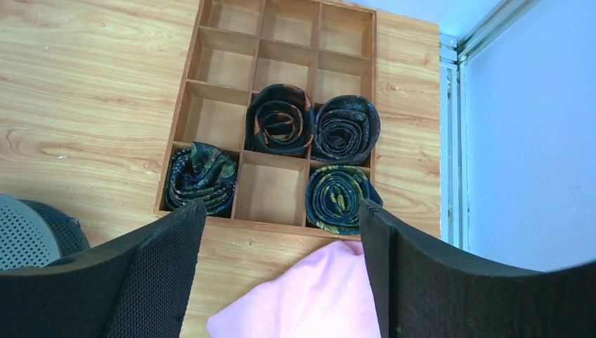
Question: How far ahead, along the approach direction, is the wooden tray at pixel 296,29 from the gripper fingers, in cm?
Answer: 40.0 centimetres.

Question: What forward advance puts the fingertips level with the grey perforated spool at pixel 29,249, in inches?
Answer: 1.8 inches more.

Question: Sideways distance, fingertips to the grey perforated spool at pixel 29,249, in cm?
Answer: From here, 25.2 centimetres left.

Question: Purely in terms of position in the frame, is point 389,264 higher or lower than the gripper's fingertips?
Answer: In the frame, point 389,264 appears lower than the gripper's fingertips.

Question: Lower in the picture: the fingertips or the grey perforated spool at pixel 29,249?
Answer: The grey perforated spool at pixel 29,249 is lower in the picture.

